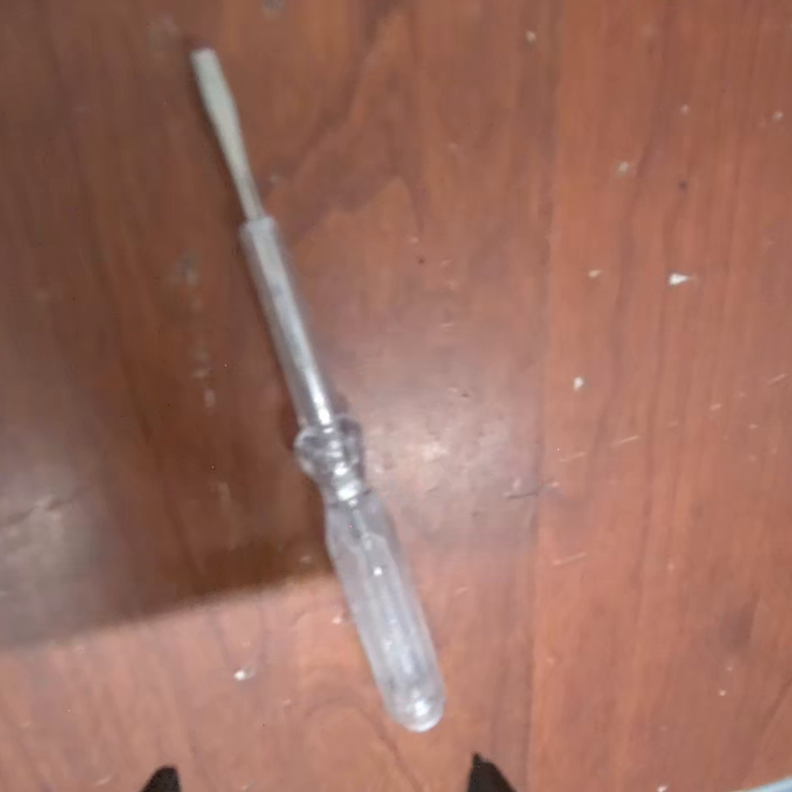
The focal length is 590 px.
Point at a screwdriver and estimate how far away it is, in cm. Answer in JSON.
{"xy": [374, 573], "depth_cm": 12.5}
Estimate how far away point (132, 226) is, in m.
0.099
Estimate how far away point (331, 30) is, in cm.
9.6
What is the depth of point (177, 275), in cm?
10.3
